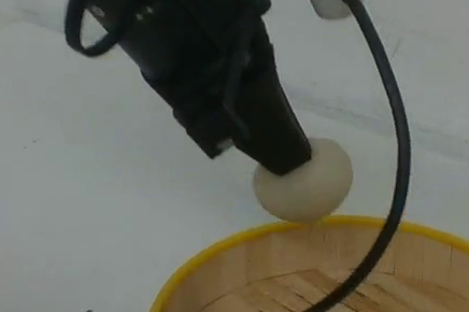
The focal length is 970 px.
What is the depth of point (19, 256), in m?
0.70
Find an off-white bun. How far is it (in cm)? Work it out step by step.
Location: (300, 196)
Endpoints: (262, 207), (350, 160)
Apparent size = √((350 − 262)² + (207 − 160)²) = 100 px
Real size ≈ 5.9 cm
Distance = focal length × real size / apparent size = 970 × 5.9 / 100 = 57.2 cm
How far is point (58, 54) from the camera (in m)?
1.04
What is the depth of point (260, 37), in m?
0.46
